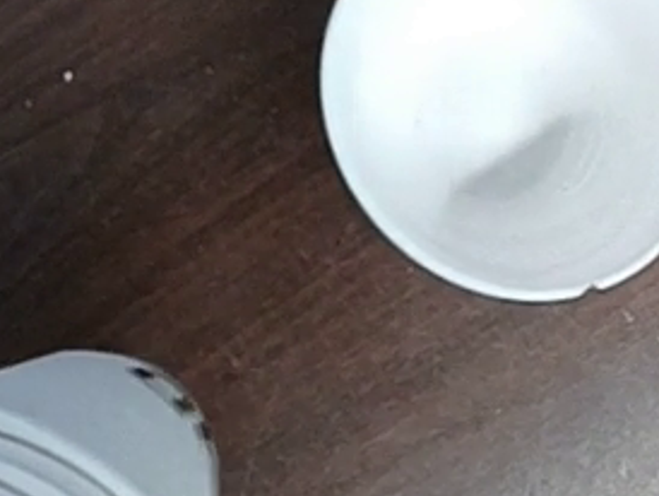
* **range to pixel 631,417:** 28.5 centimeters
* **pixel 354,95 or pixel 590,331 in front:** pixel 354,95
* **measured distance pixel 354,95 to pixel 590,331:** 12.6 centimeters
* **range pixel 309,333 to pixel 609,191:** 11.3 centimeters
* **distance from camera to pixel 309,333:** 28.2 centimeters
